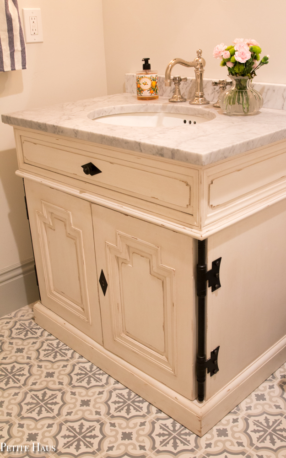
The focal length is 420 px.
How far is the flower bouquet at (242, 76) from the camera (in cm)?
115.2
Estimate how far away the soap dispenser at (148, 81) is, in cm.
149.8
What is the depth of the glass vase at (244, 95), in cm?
116.4
